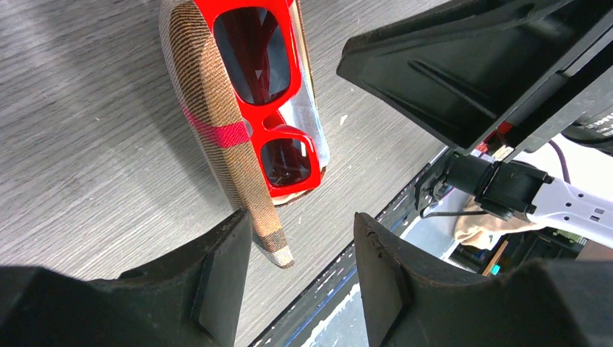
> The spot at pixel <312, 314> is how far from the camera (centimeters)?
42.6 cm.
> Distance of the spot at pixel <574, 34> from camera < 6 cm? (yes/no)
No.
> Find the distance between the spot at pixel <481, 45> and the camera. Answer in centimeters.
13.9 cm.
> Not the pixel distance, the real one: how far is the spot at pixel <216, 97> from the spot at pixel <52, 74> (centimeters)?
7.8 cm.
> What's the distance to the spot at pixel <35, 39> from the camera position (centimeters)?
12.1 cm.
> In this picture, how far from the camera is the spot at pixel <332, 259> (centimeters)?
39.8 cm.
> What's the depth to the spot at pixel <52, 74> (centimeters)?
12.9 cm.
